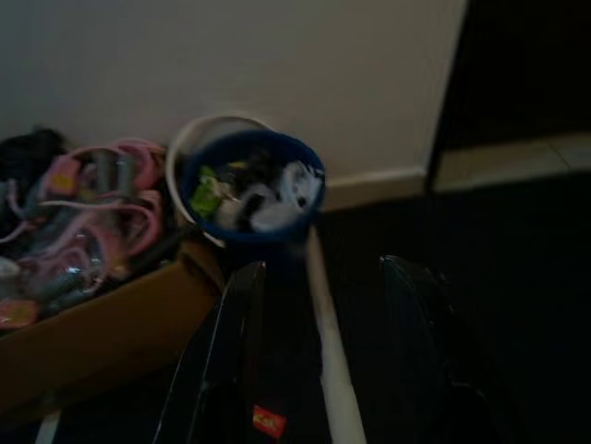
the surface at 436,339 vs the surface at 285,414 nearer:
the surface at 436,339
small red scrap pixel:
269,421
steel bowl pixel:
not in view
